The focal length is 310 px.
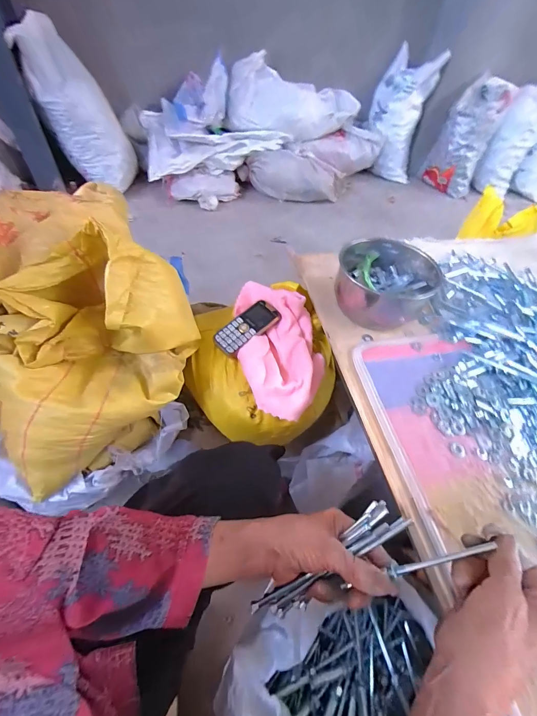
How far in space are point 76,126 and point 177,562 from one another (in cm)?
181.8

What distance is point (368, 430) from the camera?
443 millimetres

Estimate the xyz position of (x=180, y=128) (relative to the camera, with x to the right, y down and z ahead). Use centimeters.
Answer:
(-45.7, -119.1, 162.4)

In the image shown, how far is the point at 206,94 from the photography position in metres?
1.613

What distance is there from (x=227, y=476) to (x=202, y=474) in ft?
0.111

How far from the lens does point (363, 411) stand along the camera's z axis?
0.460 m

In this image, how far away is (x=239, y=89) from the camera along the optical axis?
166.7 cm

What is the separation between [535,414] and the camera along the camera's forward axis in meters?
0.438

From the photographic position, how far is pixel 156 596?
312mm

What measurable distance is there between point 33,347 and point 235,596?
2.193 feet

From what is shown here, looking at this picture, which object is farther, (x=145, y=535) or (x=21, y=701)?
(x=145, y=535)

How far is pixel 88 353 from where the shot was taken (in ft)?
1.763

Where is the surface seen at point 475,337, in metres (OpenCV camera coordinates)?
(0.344, -0.034, 0.526)

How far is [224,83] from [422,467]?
6.556 feet

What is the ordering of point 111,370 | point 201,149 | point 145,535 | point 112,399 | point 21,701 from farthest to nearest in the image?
point 201,149
point 111,370
point 112,399
point 145,535
point 21,701

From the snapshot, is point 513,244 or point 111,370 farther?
point 513,244

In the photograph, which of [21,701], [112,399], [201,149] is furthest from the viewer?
[201,149]

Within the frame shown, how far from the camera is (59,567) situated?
289 mm

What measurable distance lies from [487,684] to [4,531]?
1.220 feet

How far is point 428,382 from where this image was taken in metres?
0.474

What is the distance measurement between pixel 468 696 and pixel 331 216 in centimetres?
195.7

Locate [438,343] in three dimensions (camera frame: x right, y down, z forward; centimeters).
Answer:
(28.4, -2.4, 52.8)

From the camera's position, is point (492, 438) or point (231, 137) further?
point (231, 137)
